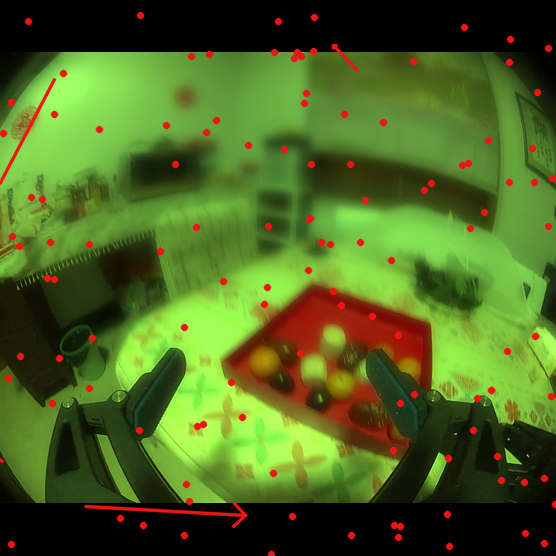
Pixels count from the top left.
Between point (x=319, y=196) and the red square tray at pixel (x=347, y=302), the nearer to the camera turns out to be the red square tray at pixel (x=347, y=302).
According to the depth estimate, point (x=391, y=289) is 0.455 meters from the camera.
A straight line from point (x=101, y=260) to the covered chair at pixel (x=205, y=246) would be 1.074 meters long.
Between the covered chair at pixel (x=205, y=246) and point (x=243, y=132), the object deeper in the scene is point (x=243, y=132).
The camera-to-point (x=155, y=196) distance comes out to 1.017 meters.
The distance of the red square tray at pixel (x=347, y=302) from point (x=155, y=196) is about 1.195 meters.
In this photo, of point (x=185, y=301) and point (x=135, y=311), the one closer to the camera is point (x=185, y=301).
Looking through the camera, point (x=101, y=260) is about 1.097 meters away.
